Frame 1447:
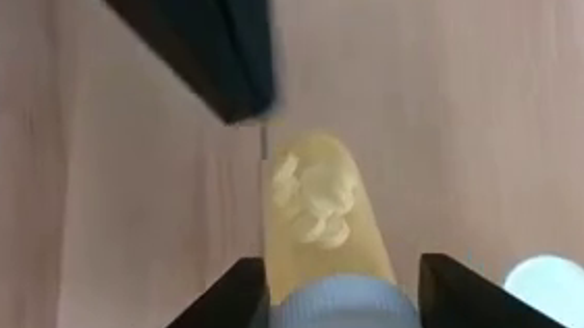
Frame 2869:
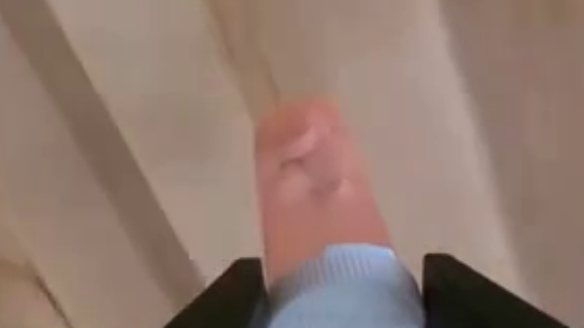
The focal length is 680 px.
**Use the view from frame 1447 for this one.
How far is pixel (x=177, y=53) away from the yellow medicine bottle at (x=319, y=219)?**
approximately 4.3 cm

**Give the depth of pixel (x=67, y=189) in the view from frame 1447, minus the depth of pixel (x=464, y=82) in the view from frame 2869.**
16.7 cm

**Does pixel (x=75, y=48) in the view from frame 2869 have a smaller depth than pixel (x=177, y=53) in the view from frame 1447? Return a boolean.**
false

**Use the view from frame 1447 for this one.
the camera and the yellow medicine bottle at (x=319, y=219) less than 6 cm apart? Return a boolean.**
false

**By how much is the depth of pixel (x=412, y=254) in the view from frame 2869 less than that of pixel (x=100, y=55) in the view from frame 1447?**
17.0 cm

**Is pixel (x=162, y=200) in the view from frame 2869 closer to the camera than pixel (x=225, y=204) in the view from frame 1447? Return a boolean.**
true

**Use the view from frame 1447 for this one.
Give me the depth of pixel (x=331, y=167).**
approximately 14.8 cm

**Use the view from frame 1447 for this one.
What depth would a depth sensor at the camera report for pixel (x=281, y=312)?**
approximately 10.5 cm

